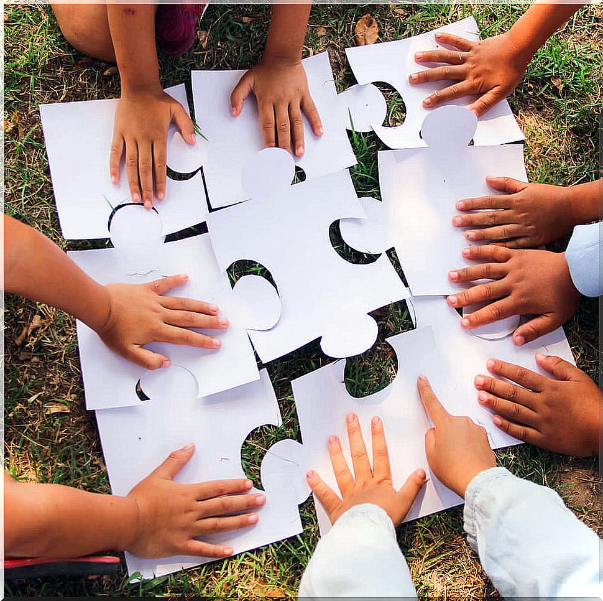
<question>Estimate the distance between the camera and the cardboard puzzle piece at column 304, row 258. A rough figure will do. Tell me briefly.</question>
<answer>Somewhere near 107 cm.</answer>
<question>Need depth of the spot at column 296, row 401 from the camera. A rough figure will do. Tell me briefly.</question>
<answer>About 105 cm from the camera.</answer>
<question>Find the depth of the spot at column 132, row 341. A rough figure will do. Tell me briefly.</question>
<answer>Approximately 102 cm.</answer>
